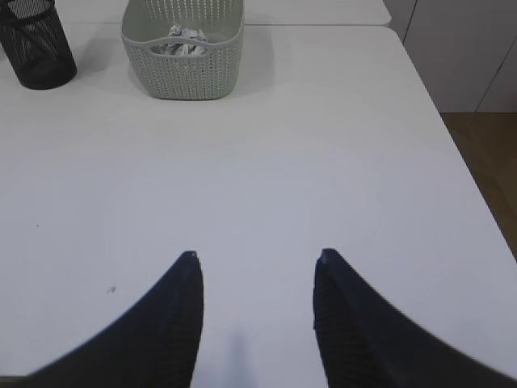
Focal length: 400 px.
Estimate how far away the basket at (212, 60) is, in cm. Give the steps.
Actual size ≈ 14.4 cm
Opposite edges: (125, 50), (241, 50)
Size in the image = 241 - 125 = 116 px
Distance from the camera = focal length × actual size / size in the image = 400 × 14.4 / 116 = 49.7 cm
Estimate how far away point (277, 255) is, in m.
0.388
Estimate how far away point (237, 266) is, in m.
0.379
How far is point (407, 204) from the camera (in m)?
0.434
